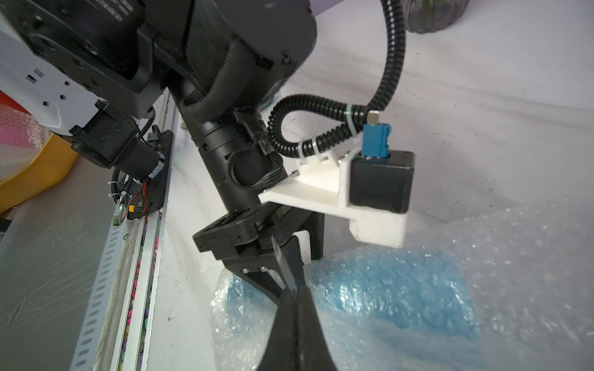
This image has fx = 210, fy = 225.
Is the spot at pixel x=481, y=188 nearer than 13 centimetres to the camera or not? No.
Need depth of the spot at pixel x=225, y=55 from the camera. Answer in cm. Around 9.0 centimetres.
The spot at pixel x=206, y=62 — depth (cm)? Around 10.3 centimetres.
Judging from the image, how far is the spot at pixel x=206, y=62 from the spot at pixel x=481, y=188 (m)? Around 0.274 metres.
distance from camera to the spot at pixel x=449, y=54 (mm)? Around 323 millimetres.
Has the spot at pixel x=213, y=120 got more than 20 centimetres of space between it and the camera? No.
